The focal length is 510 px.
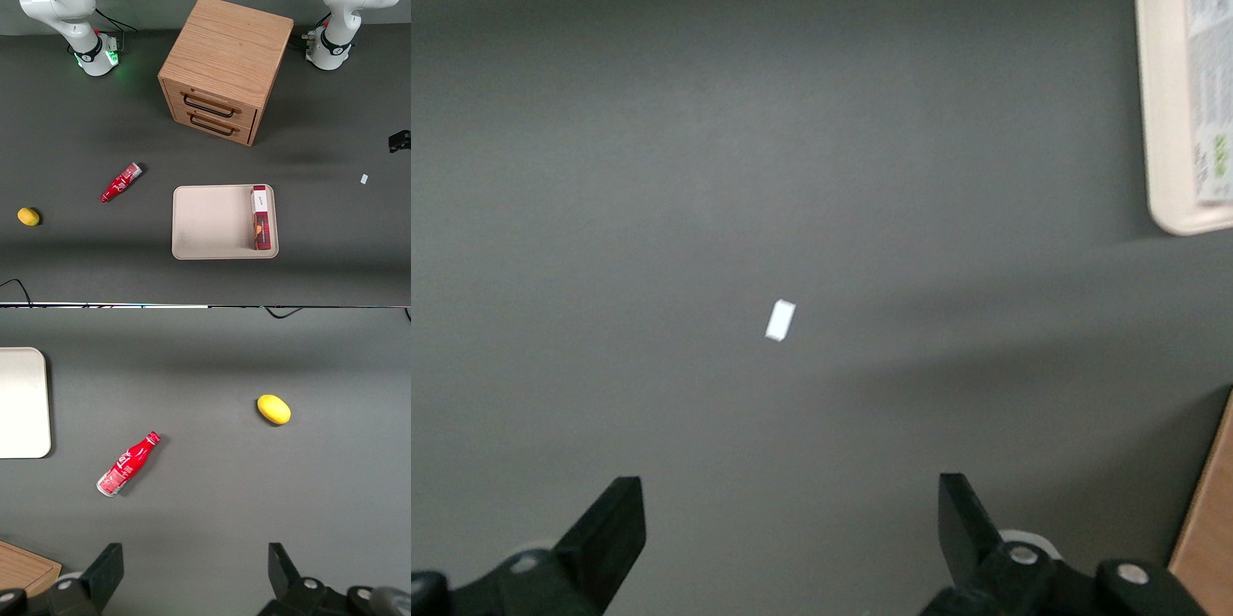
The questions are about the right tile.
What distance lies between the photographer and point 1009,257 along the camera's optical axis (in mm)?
477

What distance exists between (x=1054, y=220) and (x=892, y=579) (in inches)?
16.22

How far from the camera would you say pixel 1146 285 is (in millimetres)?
475

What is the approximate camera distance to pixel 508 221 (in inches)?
19.46

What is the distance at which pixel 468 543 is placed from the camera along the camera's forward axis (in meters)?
0.565

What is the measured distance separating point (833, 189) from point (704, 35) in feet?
0.580

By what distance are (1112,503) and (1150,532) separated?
2.16 inches

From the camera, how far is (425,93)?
476mm

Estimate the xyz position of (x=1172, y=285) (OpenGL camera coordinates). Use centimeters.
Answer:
(33.1, 2.2, -47.3)

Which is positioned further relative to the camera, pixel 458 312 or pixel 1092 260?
pixel 458 312

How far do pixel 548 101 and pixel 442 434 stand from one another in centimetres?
36.9

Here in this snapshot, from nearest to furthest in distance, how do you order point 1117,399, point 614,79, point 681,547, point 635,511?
point 635,511 < point 614,79 < point 1117,399 < point 681,547

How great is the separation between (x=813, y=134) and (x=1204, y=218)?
1.197ft

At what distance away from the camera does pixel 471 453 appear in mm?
542

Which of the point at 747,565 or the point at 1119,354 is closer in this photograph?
the point at 1119,354

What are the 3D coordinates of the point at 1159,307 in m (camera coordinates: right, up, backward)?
(0.322, 0.001, -0.478)

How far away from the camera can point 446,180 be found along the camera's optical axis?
1.607ft

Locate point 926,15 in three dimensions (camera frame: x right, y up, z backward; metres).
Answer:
(0.091, 0.254, -0.442)

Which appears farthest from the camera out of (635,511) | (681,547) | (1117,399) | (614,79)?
(681,547)

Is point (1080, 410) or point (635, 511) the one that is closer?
point (635, 511)

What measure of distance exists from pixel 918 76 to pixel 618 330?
37.5 cm

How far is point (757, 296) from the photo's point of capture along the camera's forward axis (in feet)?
1.632

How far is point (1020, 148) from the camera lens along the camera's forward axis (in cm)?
45.8
